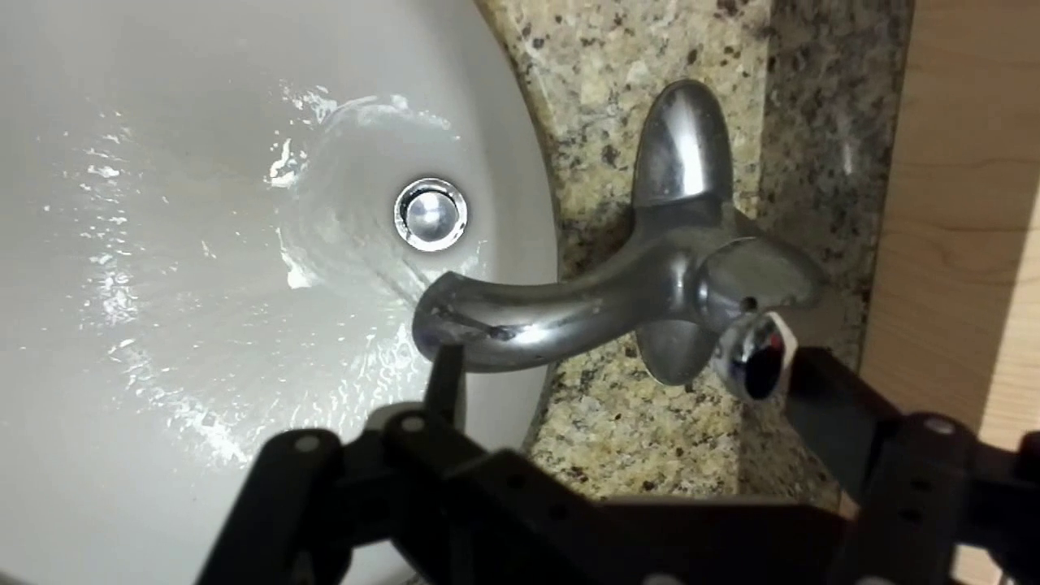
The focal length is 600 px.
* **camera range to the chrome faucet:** 9.8 in.
